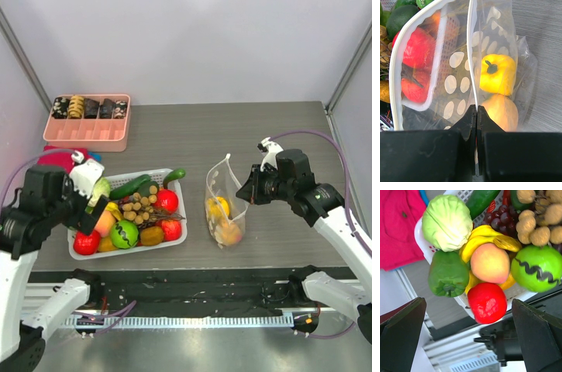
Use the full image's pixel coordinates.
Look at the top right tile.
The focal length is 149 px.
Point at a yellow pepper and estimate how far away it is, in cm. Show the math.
Position in the image: (497, 74)
Edge pixels: (496, 93), (499, 54)
Size in the image = √((499 − 496)² + (93 − 54)²) = 39 px
True size ≈ 6.9 cm
Distance from the camera = focal length × true size ÷ size in the image = 149 × 6.9 ÷ 39 = 26.4 cm
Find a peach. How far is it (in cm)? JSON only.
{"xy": [501, 111], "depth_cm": 24.6}
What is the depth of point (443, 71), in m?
0.289
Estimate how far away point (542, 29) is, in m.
0.297
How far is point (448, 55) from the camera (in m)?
0.289
